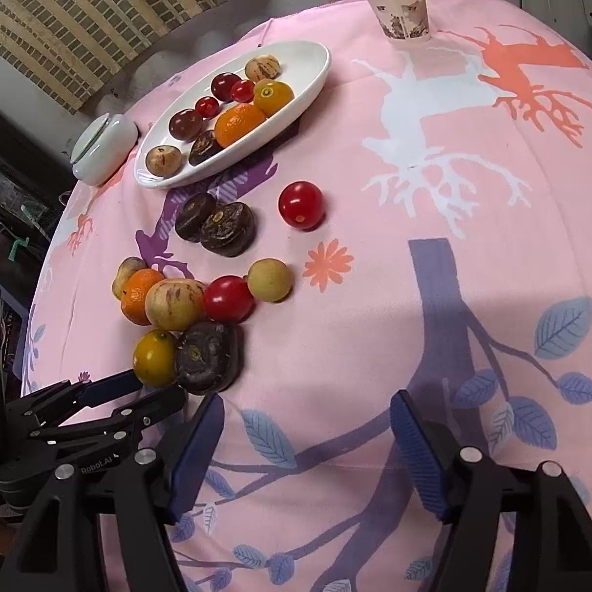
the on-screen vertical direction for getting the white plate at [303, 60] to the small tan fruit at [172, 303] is down
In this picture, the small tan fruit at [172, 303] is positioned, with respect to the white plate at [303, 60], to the left.
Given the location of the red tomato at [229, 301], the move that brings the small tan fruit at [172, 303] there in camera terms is 3.7cm right, 0.1cm up and 0.5cm forward.
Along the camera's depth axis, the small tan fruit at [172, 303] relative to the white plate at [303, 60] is closer.
